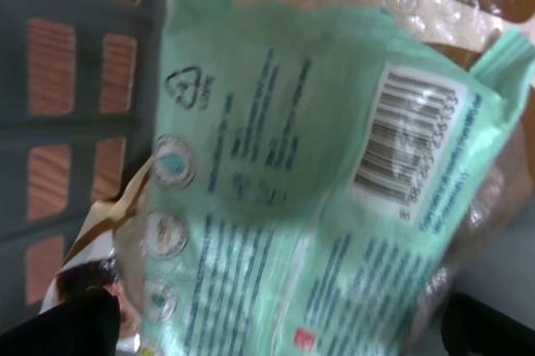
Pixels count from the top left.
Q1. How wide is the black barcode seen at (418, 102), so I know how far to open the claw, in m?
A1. roughly 0.014 meters

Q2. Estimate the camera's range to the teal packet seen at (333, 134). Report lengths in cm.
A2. roughly 7.1 centimeters

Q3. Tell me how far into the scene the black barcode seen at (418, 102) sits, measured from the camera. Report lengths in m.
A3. roughly 0.066 meters

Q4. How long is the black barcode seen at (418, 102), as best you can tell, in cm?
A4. roughly 2.5 centimeters

